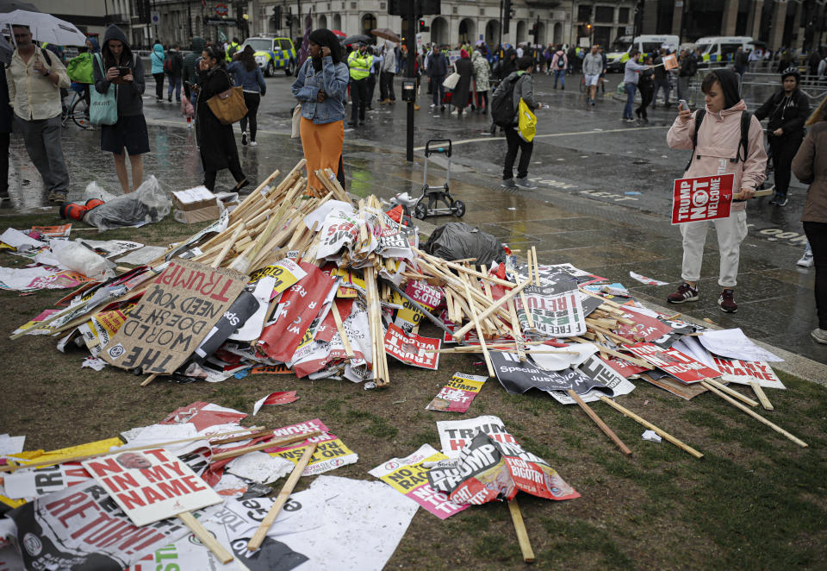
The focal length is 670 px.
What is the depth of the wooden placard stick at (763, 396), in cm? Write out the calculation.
Endpoints: (751, 381), (771, 410)
Actual size ≈ 21.7 cm
Size in pixels = sqrt((771 - 751)^2 + (410 - 381)^2) = 35 px
Distance from the camera = focal length * actual size / size in pixels = 670 * 21.7 / 35 = 415.4 cm
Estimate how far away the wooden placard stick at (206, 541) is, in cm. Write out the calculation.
Endpoints: (181, 512), (230, 562)
Actual size ≈ 26.4 cm
Size in pixels = sqrt((230 - 181)^2 + (562 - 512)^2) = 70 px
Distance from the camera = focal length * actual size / size in pixels = 670 * 26.4 / 70 = 252.7 cm
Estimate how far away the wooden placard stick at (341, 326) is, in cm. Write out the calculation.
Endpoints: (331, 302), (351, 358)
Actual size ≈ 38.3 cm
Size in pixels = sqrt((351 - 331)^2 + (358 - 302)^2) = 59 px
Distance from the camera = focal length * actual size / size in pixels = 670 * 38.3 / 59 = 434.9 cm
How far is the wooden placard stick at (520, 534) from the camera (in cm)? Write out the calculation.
Endpoints: (511, 500), (530, 562)
Actual size ≈ 26.8 cm
Size in pixels = sqrt((530 - 511)^2 + (562 - 500)^2) = 65 px
Distance from the camera = focal length * actual size / size in pixels = 670 * 26.8 / 65 = 276.2 cm
